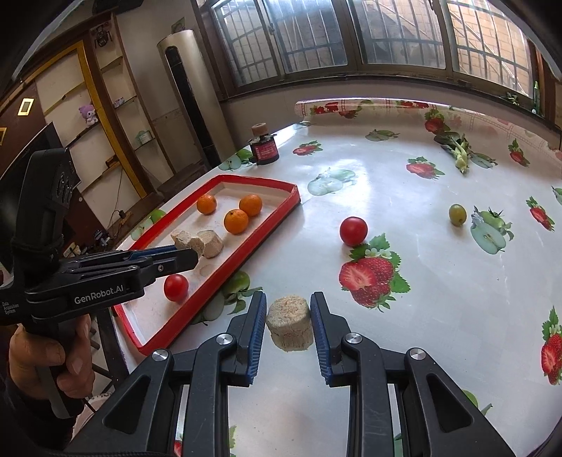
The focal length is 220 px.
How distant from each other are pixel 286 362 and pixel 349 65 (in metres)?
1.622

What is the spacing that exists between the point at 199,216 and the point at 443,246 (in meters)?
0.382

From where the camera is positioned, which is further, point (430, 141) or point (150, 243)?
point (430, 141)

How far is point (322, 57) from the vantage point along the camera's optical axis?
3.890 feet

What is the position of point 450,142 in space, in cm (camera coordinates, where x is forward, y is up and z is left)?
(34.5, 22.6, -37.1)

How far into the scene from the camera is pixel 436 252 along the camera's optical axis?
20.2 centimetres

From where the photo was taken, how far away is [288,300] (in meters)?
0.119

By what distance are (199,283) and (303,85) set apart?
1.584 m

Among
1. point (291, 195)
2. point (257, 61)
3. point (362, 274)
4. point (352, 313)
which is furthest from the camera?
point (257, 61)

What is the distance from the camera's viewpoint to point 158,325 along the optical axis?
0.218m

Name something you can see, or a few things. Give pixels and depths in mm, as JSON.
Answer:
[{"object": "small green fruit", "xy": [457, 214], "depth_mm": 207}, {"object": "red tomato", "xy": [353, 230], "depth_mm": 228}, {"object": "tray", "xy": [242, 250], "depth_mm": 247}]

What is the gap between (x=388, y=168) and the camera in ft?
1.128

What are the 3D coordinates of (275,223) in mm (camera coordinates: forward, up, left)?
(284, 24, 15)

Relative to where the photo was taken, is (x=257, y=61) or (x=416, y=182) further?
(x=257, y=61)

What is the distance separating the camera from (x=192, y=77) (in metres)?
1.348

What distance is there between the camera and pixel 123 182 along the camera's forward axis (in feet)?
5.236

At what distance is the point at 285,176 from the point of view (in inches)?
15.75

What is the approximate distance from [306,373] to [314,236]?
0.533ft
